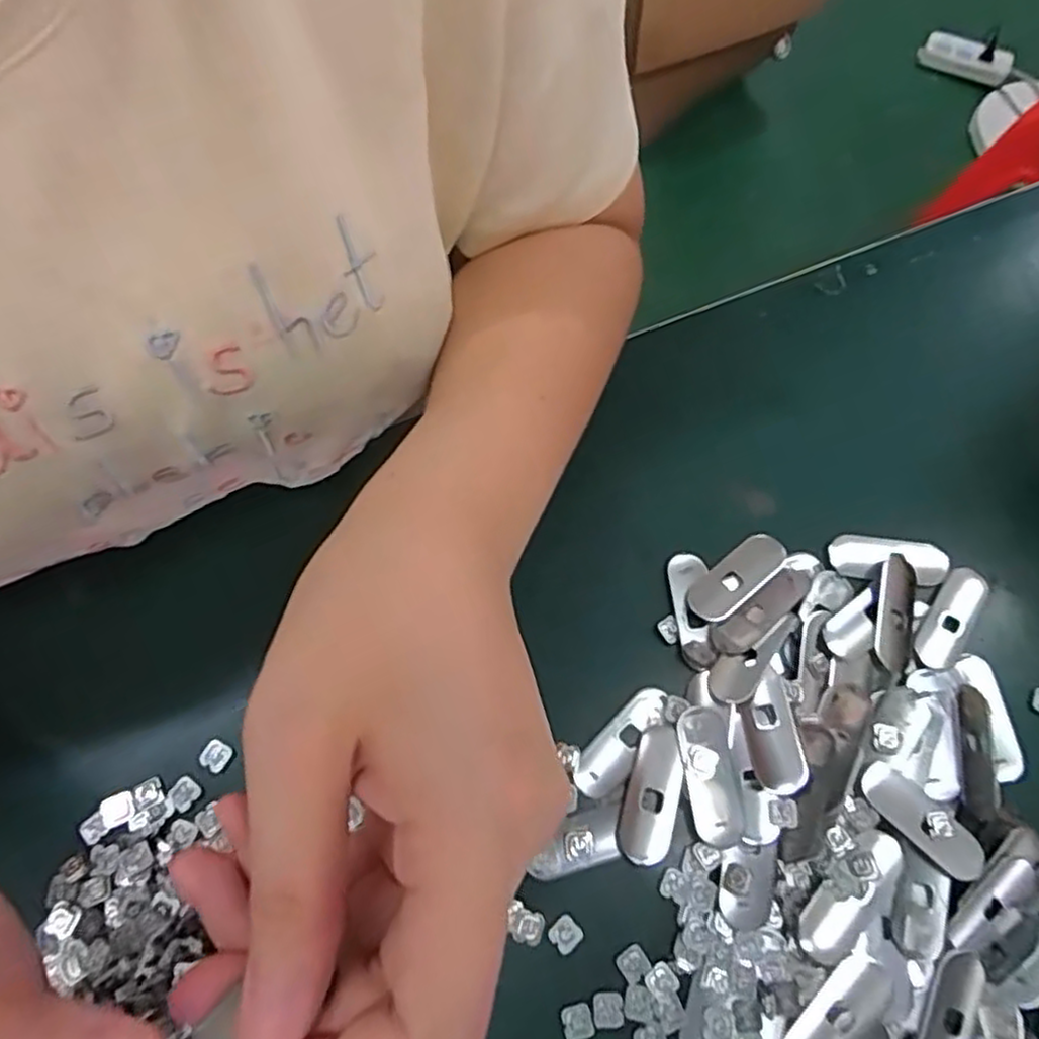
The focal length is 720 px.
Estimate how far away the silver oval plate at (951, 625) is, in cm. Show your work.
Edges: (975, 571), (926, 668)
Actual size ≈ 4.6 cm
Apparent size = √((975 - 926)² + (668 - 571)²) = 109 px
Distance from the camera = focal length · actual size / apparent size = 720 · 4.6 / 109 = 30.4 cm
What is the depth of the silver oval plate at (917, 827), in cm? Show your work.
Edges: (867, 769), (981, 873)
Actual size ≈ 5.8 cm
Apparent size = √((981 - 867)² + (873 - 769)²) = 154 px
Distance from the camera = focal length · actual size / apparent size = 720 · 5.8 / 154 = 27.1 cm
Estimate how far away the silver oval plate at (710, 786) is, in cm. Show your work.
Edges: (697, 706), (726, 848)
Actual size ≈ 5.6 cm
Apparent size = √((726 - 697)² + (848 - 706)²) = 145 px
Distance from the camera = focal length · actual size / apparent size = 720 · 5.6 / 145 = 27.8 cm
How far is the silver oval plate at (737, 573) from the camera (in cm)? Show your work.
Edges: (694, 615), (778, 541)
Actual size ≈ 4.8 cm
Apparent size = √((778 - 694)² + (615 - 541)²) = 112 px
Distance from the camera = focal length · actual size / apparent size = 720 · 4.8 / 112 = 30.9 cm
